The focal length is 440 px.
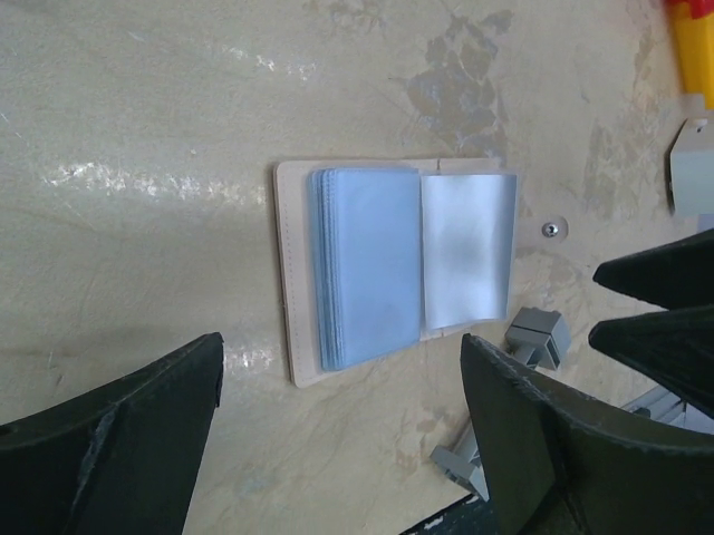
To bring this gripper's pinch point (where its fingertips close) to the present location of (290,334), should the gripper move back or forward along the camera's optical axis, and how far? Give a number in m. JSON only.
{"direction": "forward", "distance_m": 0.049}

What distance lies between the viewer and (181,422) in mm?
110

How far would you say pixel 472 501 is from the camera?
12.44 inches

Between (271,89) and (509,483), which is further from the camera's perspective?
(271,89)

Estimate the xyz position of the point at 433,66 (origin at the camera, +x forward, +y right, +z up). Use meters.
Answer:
(0.243, 0.039, 0.115)

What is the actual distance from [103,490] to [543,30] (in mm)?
364

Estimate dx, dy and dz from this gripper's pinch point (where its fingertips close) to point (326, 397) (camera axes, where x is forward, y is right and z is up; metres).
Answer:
(0.072, -0.011, -0.040)

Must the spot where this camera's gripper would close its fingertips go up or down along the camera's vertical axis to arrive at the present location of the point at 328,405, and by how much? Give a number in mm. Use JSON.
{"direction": "down", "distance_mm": 44}

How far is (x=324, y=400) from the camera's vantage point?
0.219 metres

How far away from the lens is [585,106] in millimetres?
365

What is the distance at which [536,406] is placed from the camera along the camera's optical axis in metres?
0.085

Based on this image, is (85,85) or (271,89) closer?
(85,85)

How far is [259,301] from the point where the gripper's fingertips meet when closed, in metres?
0.057

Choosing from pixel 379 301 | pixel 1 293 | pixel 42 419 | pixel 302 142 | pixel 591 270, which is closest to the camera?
pixel 42 419

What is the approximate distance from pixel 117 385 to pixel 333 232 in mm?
116

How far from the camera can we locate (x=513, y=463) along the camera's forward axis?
0.318ft

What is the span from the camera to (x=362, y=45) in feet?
0.689

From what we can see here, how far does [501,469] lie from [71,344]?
14.1cm

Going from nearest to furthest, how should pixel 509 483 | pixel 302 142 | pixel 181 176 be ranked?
pixel 509 483, pixel 181 176, pixel 302 142

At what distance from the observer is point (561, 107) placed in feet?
1.115

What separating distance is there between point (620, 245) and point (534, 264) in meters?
0.173

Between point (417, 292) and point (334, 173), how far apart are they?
0.081 metres

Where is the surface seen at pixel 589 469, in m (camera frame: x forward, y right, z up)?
(0.065, 0.034, -0.030)

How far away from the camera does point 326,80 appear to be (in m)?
0.199

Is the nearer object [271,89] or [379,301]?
[271,89]

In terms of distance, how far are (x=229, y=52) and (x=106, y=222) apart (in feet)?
0.264

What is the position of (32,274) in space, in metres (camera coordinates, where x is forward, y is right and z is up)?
(0.137, -0.106, -0.001)
